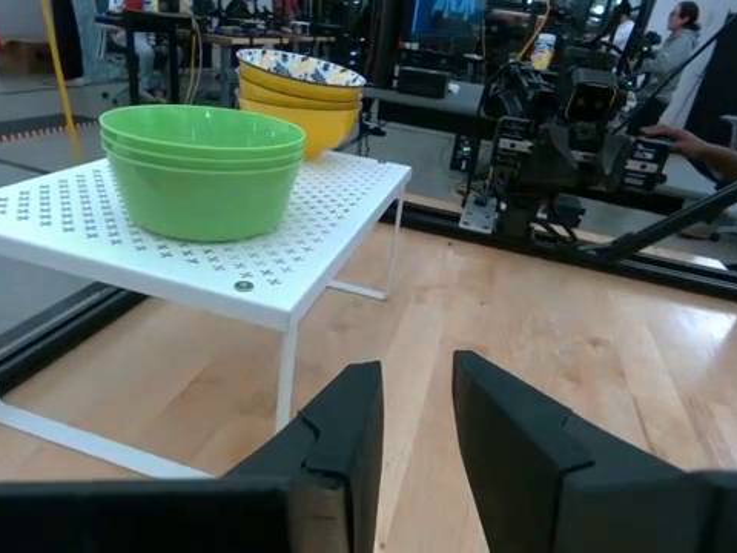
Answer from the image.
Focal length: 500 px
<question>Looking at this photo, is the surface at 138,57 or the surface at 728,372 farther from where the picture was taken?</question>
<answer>surface at 138,57</answer>
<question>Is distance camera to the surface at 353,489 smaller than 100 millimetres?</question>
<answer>Yes.</answer>
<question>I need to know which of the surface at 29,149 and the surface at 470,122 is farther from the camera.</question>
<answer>surface at 29,149</answer>
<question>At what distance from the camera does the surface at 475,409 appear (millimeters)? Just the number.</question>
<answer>89</answer>
